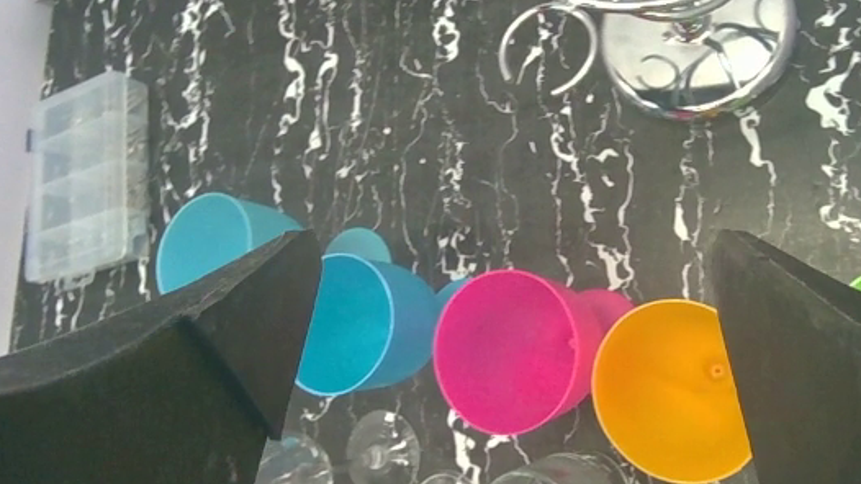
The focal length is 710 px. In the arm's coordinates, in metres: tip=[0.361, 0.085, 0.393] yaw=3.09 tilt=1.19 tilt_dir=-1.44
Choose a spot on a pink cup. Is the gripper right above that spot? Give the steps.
Pink cup: at (519, 331)
Spot straight below the gripper: (743, 315)
Offset right in the picture ≈ -0.111 m
Offset up in the picture ≈ -0.010 m
Picture right, in the arm's axes = (cos(yaw), sin(yaw)) = (cos(3.09), sin(3.09)) = (-0.999, 0.052)
Picture up, in the arm's axes = (-sin(yaw), cos(yaw)) = (-0.052, -0.999)
Move = offset right × picture right + offset up × picture up = -0.111 × (-0.999, 0.052) + (-0.010) × (-0.052, -0.999) = (0.111, 0.004) m
New position = tip + move = (0.361, 0.085) + (0.111, 0.004) = (0.472, 0.089) m
Distance to move = √(0.111² + 0.004²) = 0.111 m
Lined up (within 0.02 m)? 0.111 ≥ 0.02, so no
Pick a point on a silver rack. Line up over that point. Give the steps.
Silver rack: at (693, 41)
Spot straight below the gripper: (743, 315)
Offset right in the picture ≈ -0.013 m
Offset up in the picture ≈ 0.195 m
Picture right, in the arm's axes = (cos(yaw), sin(yaw)) = (cos(3.09), sin(3.09)) = (-0.999, 0.052)
Picture up, in the arm's axes = (-sin(yaw), cos(yaw)) = (-0.052, -0.999)
Move = offset right × picture right + offset up × picture up = -0.013 × (-0.999, 0.052) + 0.195 × (-0.052, -0.999) = (0.003, -0.195) m
New position = tip + move = (0.361, 0.085) + (0.003, -0.195) = (0.364, -0.110) m
Distance to move = √(0.003² + (-0.195)²) = 0.195 m
Lined up before the move (within 0.02 m)? 0.195 ≥ 0.02, so no
